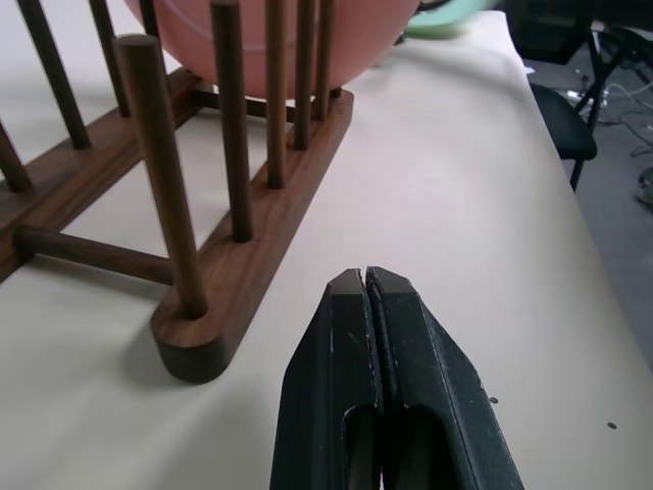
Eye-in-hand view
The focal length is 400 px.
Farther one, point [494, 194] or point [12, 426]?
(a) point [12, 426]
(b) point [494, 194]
b

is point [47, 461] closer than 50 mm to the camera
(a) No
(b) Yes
a

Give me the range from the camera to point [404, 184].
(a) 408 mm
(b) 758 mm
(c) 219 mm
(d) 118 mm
c

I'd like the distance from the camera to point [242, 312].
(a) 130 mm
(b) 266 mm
a

